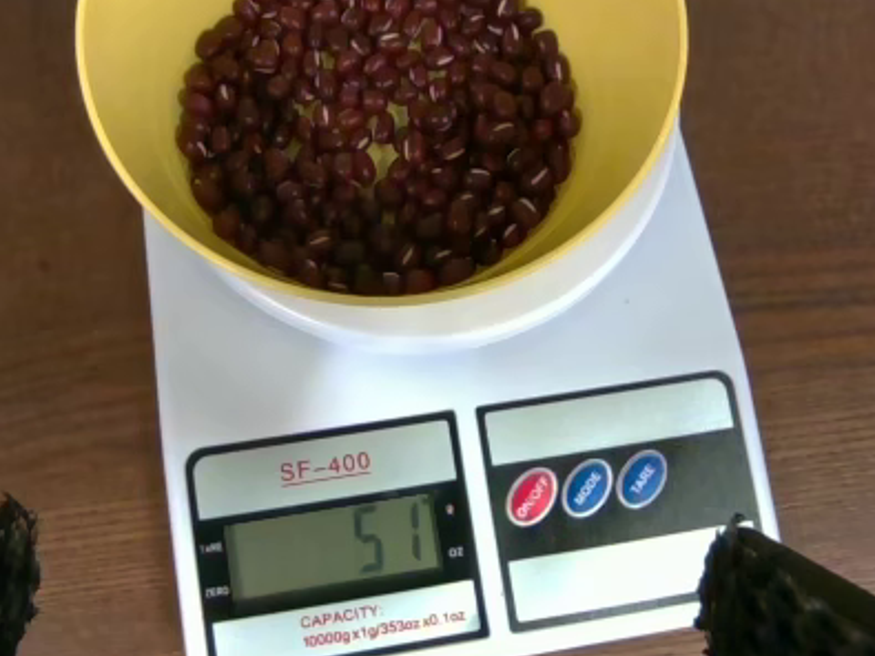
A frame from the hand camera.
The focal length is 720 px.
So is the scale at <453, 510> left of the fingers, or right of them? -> right
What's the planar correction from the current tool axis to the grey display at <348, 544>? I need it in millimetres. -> left by 8 mm; down by 59 mm
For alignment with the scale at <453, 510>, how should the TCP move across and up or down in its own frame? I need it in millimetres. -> right by 18 mm; down by 53 mm
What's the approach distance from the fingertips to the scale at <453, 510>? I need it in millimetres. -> 69 mm
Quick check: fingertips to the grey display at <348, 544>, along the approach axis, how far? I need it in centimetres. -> 6.3 cm
